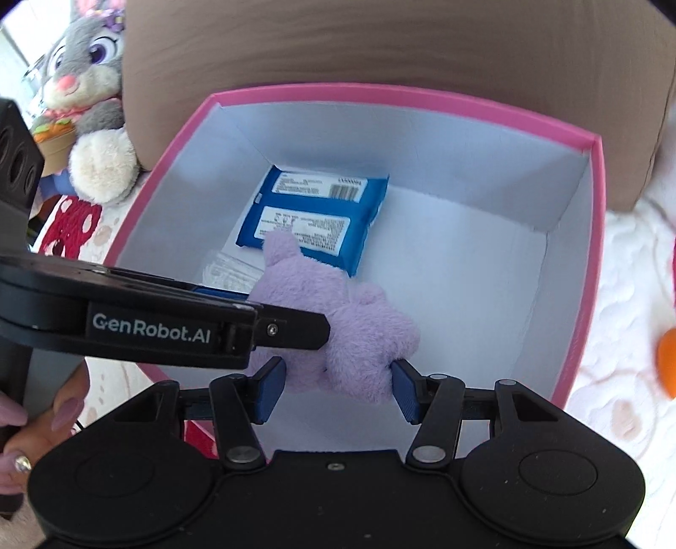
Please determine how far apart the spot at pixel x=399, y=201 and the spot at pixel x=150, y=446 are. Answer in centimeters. 23.8cm
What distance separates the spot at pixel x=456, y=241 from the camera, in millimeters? 221mm
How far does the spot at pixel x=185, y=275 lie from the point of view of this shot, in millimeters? 269mm
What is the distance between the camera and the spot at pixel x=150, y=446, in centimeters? 5.4cm
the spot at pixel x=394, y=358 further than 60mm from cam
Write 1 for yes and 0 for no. 1
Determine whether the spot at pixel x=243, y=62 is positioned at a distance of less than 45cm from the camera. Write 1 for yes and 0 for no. 1
